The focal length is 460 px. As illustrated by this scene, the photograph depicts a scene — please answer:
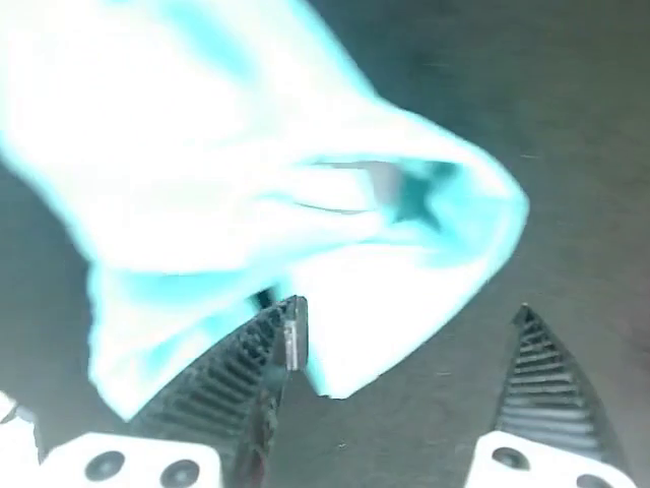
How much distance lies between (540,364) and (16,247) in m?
0.235

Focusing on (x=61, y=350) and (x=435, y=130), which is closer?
(x=435, y=130)

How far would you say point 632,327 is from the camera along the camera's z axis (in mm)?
223

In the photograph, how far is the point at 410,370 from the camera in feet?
0.773

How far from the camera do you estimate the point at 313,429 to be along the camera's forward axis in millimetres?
251

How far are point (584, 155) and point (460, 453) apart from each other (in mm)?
165

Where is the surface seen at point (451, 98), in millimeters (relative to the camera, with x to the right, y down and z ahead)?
(55, -58, 194)

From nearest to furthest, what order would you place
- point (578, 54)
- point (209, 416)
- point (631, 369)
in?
point (209, 416), point (578, 54), point (631, 369)

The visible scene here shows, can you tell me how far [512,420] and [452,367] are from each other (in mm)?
156

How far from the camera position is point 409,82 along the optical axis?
0.632 ft

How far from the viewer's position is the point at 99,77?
0.631 feet

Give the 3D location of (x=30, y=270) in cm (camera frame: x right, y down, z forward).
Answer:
(-14.3, 1.7, 23.0)

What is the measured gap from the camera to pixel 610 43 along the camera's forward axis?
185 millimetres

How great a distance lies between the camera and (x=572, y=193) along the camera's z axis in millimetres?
204

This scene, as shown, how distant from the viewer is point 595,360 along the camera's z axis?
0.751ft

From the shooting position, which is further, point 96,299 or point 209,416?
point 96,299

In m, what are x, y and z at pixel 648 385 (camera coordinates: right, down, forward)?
(0.166, 0.075, 0.232)

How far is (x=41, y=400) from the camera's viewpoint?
0.254m

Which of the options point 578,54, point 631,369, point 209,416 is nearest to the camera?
point 209,416

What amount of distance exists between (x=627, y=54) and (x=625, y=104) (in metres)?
0.020

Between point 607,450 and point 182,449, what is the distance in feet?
0.232

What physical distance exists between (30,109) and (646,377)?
0.316 metres
